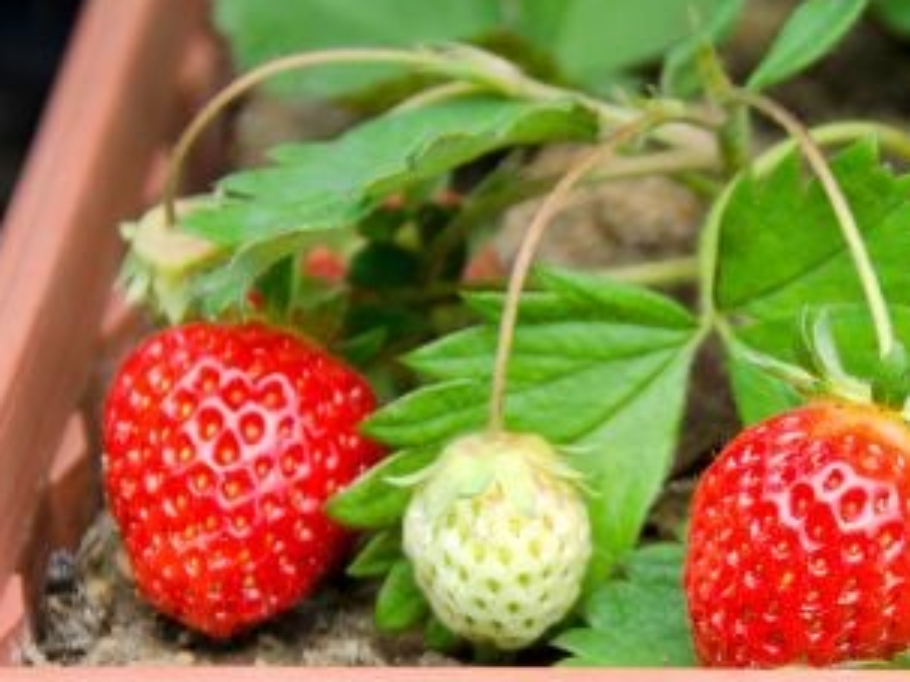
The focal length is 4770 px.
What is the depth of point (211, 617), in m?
0.520
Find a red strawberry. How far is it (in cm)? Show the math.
Location: (229, 470)
Opposite edges: (214, 638), (247, 325)
Size in the image = √((247 - 214)² + (638 - 325)²) = 315 px
True size ≈ 3.4 cm
Distance = focal length · true size / size in the image = 4770 · 3.4 / 315 = 51.5 cm
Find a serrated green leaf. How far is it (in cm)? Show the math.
Location: (364, 172)
Opposite edges: (199, 232), (575, 106)
Size in the image = √((575 - 199)² + (232 - 106)²) = 397 px
True size ≈ 4.2 cm
Distance = focal length · true size / size in the image = 4770 · 4.2 / 397 = 50.5 cm
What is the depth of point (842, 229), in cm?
50.5
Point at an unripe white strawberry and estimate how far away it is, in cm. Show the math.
Location: (500, 539)
Opposite edges: (497, 434), (500, 647)
Size in the image = √((500 - 497)² + (647 - 434)²) = 213 px
True size ≈ 2.2 cm
Distance = focal length · true size / size in the image = 4770 · 2.2 / 213 = 49.3 cm
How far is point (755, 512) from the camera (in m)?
0.477
